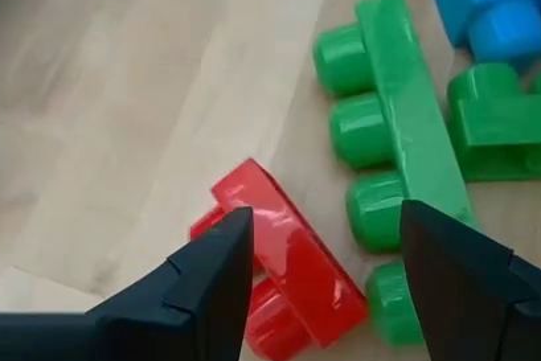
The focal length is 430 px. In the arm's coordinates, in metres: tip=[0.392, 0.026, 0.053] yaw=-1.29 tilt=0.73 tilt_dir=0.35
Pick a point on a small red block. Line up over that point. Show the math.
Small red block: pixel (289, 262)
Going straight down, the gripper lands at: (317, 248)
Gap right in the picture ≈ -0.008 m
Gap up in the picture ≈ -0.004 m
Picture right, in the arm's axes = (cos(yaw), sin(yaw)) = (cos(-1.29), sin(-1.29)) = (0.277, -0.961)
Picture up, in the arm's axes = (-sin(yaw), cos(yaw)) = (0.961, 0.277)
Move = gap right × picture right + gap up × picture up = -0.008 × (0.277, -0.961) + (-0.004) × (0.961, 0.277) = (-0.006, 0.007) m
Target = tip + move = (0.392, 0.026) + (-0.006, 0.007) = (0.386, 0.033) m
Distance to move = √((-0.006)² + 0.007²) = 0.009 m
Lined up before the move (within 0.02 m)? 0.009 < 0.02, so yes
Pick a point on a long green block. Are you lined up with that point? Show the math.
Long green block: pixel (401, 167)
Going straight down, the gripper lands at: (317, 248)
Gap right in the picture ≈ 0.028 m
Gap up in the picture ≈ 0.026 m
Picture right, in the arm's axes = (cos(yaw), sin(yaw)) = (cos(-1.29), sin(-1.29)) = (0.277, -0.961)
Picture up, in the arm's axes = (-sin(yaw), cos(yaw)) = (0.961, 0.277)
Move = gap right × picture right + gap up × picture up = 0.028 × (0.277, -0.961) + 0.026 × (0.961, 0.277) = (0.033, -0.020) m
Target = tip + move = (0.392, 0.026) + (0.033, -0.020) = (0.425, 0.006) m
Distance to move = √(0.033² + (-0.020)²) = 0.039 m
Lined up (within 0.02 m)? 0.039 ≥ 0.02, so no
